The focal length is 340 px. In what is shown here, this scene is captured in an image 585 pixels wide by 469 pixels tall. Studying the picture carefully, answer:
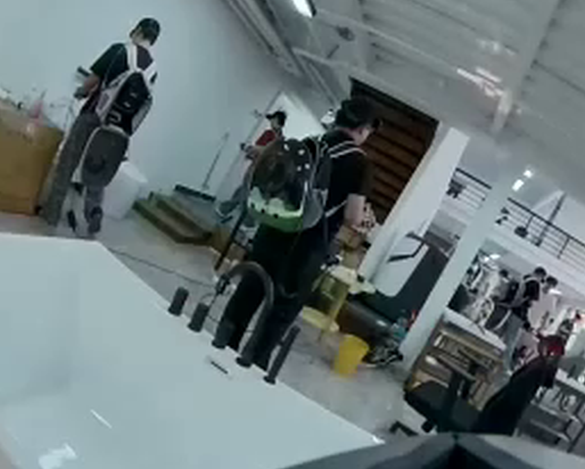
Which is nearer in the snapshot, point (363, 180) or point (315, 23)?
point (363, 180)

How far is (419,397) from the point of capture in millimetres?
1601

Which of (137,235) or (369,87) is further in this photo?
(369,87)

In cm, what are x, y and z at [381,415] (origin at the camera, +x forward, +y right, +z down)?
(215.2, 52.9, 124.8)

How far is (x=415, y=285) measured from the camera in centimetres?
358.9

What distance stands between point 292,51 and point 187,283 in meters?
3.007

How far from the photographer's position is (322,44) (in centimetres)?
377.0

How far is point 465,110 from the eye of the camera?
3136mm

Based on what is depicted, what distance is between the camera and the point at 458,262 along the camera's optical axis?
3.113 meters

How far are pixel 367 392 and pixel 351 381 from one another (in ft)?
0.507

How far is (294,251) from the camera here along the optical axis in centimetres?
176.1

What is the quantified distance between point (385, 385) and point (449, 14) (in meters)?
3.003

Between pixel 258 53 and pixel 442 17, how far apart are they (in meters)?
2.668

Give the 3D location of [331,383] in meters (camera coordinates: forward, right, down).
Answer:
(2.388, 0.222, 1.062)

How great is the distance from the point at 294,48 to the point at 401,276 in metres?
2.987

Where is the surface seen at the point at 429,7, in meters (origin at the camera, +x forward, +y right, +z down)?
(2.288, 0.869, -1.763)

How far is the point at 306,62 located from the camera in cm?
437.9

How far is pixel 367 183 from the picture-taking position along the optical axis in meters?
1.688

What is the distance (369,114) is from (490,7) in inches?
47.78

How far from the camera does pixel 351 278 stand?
8.732ft

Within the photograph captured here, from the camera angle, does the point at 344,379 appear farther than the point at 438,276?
No

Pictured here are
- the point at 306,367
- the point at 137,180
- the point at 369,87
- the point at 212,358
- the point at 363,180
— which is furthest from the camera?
the point at 369,87

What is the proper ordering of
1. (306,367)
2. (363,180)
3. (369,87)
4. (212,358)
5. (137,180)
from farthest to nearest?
(369,87) → (137,180) → (306,367) → (363,180) → (212,358)
